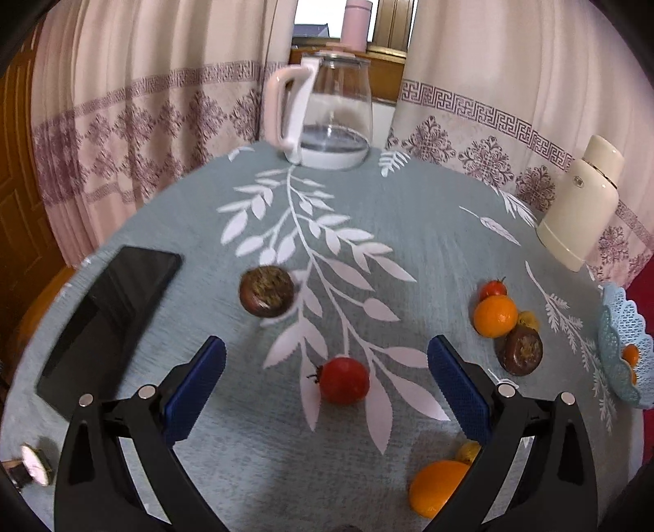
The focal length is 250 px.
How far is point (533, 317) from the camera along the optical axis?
170mm

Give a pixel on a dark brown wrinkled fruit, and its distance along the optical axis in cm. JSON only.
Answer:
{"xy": [267, 291], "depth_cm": 16.5}

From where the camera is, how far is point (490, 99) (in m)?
0.37

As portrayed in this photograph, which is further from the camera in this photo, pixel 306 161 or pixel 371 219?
pixel 306 161

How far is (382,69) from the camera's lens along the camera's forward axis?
16.86 inches

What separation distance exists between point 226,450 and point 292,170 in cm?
34.6

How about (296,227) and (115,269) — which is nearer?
(115,269)

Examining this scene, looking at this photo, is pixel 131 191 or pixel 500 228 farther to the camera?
pixel 131 191

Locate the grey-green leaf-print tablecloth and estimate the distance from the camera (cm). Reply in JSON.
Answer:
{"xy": [409, 229], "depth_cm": 27.1}

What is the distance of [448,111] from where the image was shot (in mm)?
429

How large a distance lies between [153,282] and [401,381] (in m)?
0.20

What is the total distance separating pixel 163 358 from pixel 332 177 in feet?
1.02

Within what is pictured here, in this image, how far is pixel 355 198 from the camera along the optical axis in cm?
30.6

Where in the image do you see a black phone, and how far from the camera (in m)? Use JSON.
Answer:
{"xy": [110, 311], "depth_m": 0.135}

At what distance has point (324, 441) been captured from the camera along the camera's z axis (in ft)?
0.38

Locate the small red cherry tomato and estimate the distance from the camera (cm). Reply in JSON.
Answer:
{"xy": [343, 379], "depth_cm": 12.4}

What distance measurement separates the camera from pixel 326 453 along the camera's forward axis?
0.11m

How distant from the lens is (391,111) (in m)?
0.48

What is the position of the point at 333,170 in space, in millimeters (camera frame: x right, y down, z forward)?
(14, -152, 371)

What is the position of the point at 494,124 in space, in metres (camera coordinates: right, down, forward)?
(0.382, -0.323, 0.402)

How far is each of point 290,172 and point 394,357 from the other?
0.29 meters
